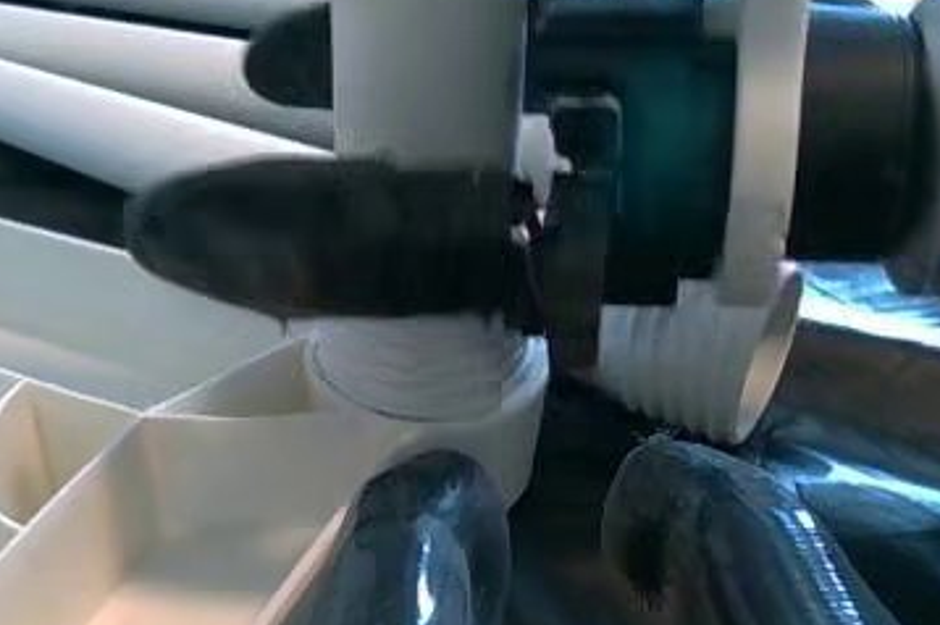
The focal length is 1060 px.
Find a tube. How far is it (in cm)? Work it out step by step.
Position in the image: (111, 137)
Opposite edges: (54, 161), (76, 83)
Apparent size = √((76 − 54)² + (161 − 83)²) = 81 px
Physical size ≈ 2.7 cm
Depth = focal length × physical size ÷ apparent size = 1060 × 2.7 ÷ 81 = 35.3 cm
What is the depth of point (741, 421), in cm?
25.4
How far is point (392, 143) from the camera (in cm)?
18.6
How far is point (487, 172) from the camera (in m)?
0.185
